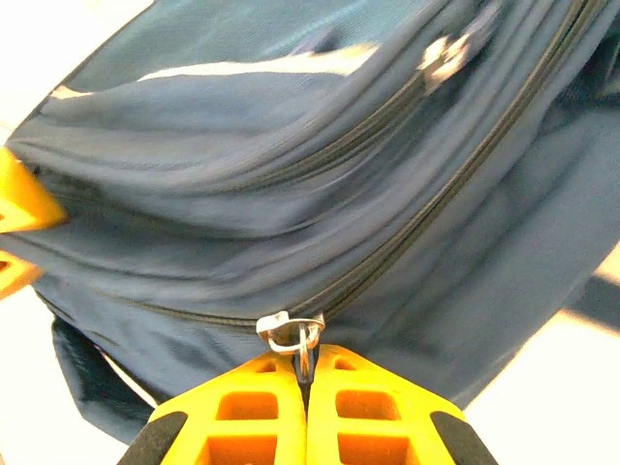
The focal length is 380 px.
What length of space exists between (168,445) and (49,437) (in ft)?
1.195

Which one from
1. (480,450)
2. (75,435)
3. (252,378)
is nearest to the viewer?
(480,450)

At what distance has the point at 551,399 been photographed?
6.83 inches

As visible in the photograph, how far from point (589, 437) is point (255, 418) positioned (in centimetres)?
16.9

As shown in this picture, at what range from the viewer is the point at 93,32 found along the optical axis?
505 millimetres

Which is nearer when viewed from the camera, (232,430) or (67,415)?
(232,430)

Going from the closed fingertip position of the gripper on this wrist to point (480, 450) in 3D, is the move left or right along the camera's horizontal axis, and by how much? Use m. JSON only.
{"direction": "right", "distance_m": 0.024}

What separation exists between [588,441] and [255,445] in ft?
0.578

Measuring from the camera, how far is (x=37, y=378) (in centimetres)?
34.8

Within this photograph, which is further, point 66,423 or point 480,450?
point 66,423

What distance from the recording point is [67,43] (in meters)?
0.537

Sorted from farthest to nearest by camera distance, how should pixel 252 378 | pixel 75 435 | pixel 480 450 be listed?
pixel 75 435 > pixel 252 378 > pixel 480 450

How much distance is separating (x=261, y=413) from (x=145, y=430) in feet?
0.073

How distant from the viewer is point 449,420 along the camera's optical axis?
61mm

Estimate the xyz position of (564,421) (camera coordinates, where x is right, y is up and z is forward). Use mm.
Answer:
(115, -86, 170)

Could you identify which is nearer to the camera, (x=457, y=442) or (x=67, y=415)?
(x=457, y=442)

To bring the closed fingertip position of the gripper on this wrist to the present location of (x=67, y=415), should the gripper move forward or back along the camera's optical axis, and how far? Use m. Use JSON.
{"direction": "forward", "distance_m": 0.227}

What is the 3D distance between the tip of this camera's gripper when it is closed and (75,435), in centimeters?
31.8

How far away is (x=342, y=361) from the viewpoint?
8.3 cm

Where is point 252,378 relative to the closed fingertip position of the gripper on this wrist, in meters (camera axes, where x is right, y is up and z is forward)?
(-0.012, 0.005, -0.018)

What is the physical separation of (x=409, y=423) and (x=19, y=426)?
420mm

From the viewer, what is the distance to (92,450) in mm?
297

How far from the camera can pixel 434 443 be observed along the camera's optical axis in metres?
0.056

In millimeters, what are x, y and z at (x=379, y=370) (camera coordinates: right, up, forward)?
(15, -29, 79)

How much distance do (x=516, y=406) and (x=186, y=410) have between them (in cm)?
17.4

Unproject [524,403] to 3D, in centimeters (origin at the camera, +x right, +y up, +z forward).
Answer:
(10.2, -8.2, 17.8)

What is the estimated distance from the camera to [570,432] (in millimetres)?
168
